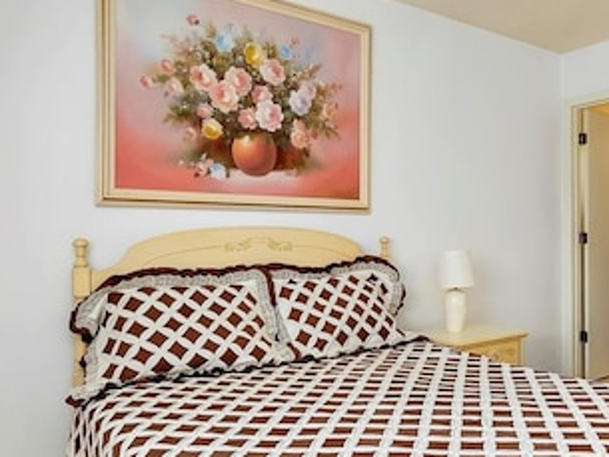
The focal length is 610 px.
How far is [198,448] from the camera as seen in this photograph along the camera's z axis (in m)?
1.45

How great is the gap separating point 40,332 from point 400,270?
1691mm

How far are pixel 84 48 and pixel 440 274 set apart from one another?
198 centimetres

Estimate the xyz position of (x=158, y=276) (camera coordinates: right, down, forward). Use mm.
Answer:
(-529, 185, 2426)

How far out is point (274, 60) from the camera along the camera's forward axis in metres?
2.87

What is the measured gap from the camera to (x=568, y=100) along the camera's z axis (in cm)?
397

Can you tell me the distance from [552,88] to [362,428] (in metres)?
3.29

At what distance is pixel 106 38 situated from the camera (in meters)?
2.54

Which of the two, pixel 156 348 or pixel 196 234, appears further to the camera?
pixel 196 234

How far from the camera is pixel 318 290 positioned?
2.53 m

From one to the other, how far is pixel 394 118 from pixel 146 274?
61.5 inches

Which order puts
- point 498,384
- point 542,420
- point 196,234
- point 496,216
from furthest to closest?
point 496,216 > point 196,234 > point 498,384 > point 542,420

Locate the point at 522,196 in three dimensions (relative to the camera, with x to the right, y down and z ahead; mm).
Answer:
(1432, -210, 3800)

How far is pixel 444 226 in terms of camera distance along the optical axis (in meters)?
3.43

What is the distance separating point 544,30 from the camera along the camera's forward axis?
3.60 metres

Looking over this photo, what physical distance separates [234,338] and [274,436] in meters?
0.77

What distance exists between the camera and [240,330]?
227cm

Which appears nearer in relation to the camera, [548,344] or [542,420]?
[542,420]

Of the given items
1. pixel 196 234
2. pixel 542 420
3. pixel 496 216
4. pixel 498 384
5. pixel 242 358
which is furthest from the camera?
pixel 496 216

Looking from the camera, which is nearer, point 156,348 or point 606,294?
point 156,348

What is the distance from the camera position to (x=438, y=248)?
339cm

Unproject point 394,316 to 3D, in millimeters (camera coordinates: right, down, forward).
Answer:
(428, 410, 2781)

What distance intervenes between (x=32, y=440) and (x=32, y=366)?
267 millimetres
